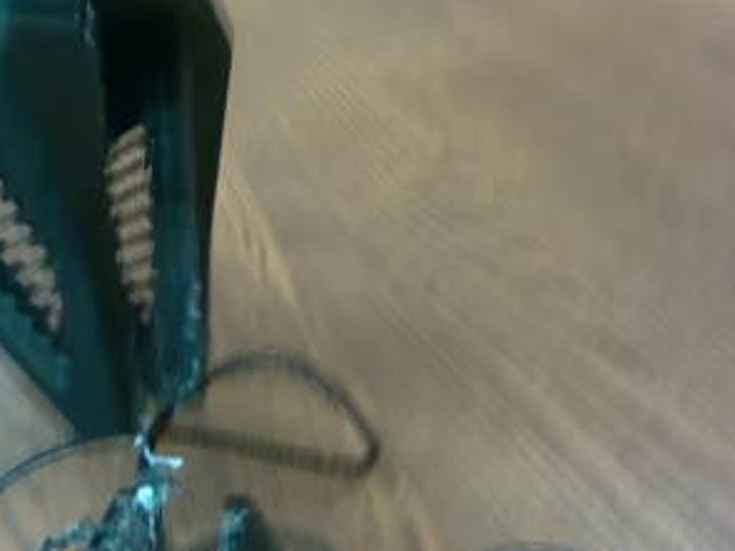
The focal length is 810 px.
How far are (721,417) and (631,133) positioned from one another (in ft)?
0.644

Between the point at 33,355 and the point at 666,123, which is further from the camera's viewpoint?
the point at 666,123

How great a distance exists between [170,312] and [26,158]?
1.94 inches

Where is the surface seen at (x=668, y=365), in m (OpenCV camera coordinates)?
(0.130, 0.039, 0.393)

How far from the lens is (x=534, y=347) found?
1.339 feet

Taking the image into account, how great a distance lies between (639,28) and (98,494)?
0.460m

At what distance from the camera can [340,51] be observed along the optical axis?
623 mm

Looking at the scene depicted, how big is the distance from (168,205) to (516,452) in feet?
0.825

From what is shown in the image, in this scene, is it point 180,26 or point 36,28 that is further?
point 180,26

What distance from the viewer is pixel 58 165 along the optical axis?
0.122m

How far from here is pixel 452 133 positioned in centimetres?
53.2

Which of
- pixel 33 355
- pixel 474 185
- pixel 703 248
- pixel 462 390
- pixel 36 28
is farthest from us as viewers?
pixel 474 185

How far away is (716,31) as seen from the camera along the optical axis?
0.567 meters

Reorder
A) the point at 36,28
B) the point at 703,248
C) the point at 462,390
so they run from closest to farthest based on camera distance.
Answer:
the point at 36,28, the point at 462,390, the point at 703,248

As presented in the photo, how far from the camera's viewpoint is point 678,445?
36.5 centimetres

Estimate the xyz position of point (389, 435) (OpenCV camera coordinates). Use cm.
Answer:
(0.8, 7.2, 38.2)

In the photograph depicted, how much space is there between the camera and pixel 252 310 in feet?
1.467

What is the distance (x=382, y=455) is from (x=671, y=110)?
28.5cm

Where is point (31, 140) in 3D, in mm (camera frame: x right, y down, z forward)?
(-52, -21, 118)

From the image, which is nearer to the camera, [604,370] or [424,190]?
[604,370]

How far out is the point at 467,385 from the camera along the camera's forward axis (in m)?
0.397

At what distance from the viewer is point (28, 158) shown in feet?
0.394

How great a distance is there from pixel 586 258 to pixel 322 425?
16.3 centimetres
